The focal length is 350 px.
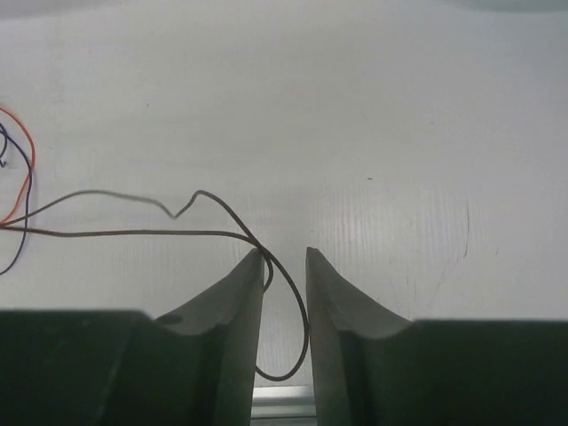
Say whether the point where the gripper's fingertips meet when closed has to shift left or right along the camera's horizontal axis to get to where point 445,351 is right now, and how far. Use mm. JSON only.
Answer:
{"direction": "right", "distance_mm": 16}

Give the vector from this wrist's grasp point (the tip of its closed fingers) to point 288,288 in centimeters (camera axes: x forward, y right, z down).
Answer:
(15.9, 0.5, 4.6)

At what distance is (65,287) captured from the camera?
313 mm

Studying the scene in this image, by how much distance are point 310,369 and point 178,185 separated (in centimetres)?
20.3

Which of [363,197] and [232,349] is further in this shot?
[363,197]

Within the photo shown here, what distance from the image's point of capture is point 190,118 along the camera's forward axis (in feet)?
1.036

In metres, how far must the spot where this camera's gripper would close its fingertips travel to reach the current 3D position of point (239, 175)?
0.177

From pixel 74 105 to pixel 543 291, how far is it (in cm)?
45.8

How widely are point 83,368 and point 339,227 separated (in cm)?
28.7

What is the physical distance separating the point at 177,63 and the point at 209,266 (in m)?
0.189

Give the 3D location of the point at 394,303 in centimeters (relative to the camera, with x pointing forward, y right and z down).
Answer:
(30.6, 9.7, 7.7)

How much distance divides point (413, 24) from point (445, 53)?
0.132 feet

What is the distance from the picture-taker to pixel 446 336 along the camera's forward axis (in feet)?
0.103

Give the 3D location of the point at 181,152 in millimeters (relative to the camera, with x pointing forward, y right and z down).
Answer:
(315, -94, -60)

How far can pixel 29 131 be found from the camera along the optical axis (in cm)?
31.9

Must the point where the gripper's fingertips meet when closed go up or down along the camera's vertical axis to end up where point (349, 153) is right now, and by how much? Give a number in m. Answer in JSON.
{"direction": "up", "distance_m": 0.075}

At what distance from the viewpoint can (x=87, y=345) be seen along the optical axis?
0.031 m

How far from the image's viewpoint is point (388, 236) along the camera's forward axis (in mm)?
308

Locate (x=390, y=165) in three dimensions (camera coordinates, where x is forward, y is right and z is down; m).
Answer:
(0.310, 0.094, -0.047)

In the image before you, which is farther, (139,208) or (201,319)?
(139,208)

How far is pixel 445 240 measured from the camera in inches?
12.07

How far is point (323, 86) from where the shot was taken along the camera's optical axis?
314 mm

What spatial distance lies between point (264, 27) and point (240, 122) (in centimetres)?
9.2

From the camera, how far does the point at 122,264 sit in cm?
31.2
